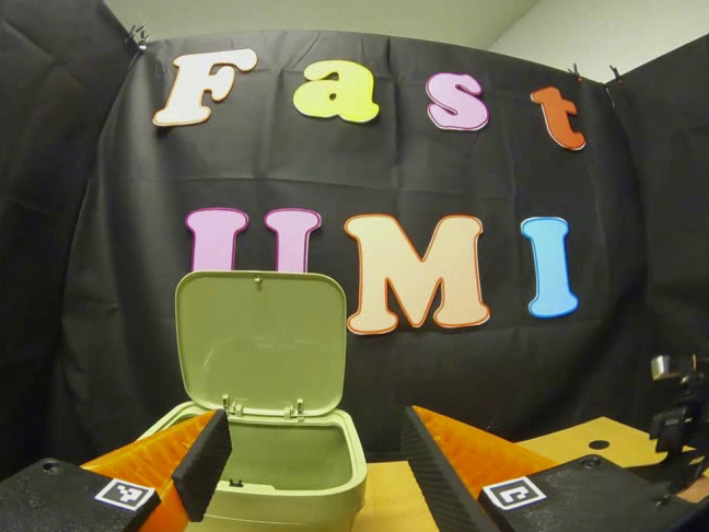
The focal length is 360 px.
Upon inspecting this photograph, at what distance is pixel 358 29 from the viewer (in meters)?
1.904

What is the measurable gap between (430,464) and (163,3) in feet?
8.627

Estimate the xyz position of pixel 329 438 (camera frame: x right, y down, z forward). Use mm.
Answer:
(-25, 243, 379)

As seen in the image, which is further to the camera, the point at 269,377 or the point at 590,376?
the point at 590,376

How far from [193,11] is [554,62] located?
229.1 cm

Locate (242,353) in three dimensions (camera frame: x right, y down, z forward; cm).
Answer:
(-12.4, 11.4, 36.5)

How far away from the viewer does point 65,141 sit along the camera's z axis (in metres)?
0.549

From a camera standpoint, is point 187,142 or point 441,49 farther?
point 441,49

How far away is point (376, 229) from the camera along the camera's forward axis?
773 millimetres

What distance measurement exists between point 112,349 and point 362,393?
61.1 centimetres

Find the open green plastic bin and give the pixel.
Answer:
(277,512)

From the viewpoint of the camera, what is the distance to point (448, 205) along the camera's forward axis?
81.0 cm

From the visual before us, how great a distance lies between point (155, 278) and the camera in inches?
27.82

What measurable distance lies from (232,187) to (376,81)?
0.535 metres

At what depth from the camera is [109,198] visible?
2.313 feet

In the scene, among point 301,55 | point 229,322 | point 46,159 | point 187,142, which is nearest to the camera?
point 229,322

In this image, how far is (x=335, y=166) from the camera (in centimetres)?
78.5

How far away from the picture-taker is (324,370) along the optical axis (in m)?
0.379
